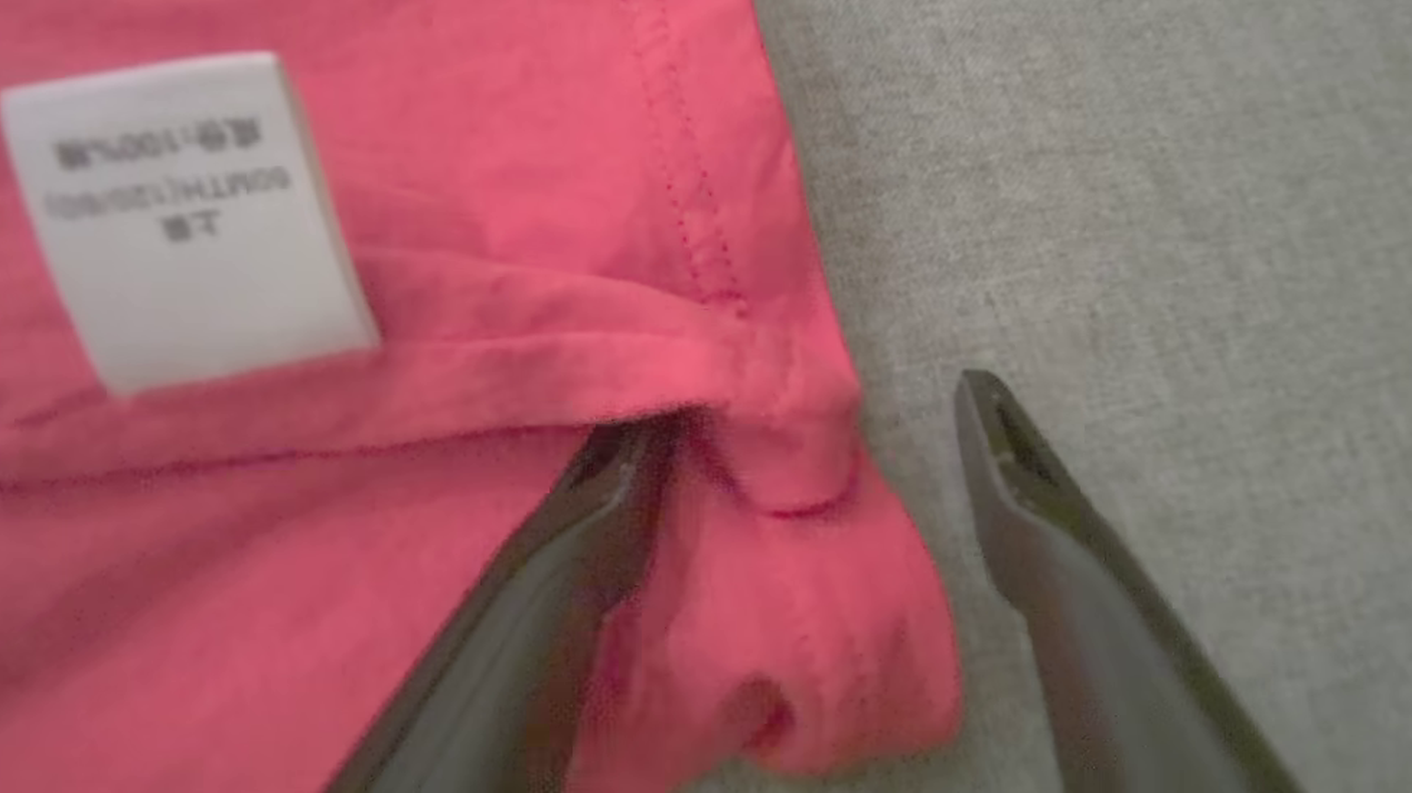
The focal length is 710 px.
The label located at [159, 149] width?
28 mm

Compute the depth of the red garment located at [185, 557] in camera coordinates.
87 mm

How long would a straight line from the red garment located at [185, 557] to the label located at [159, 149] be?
52 mm

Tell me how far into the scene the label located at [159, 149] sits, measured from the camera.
67 mm

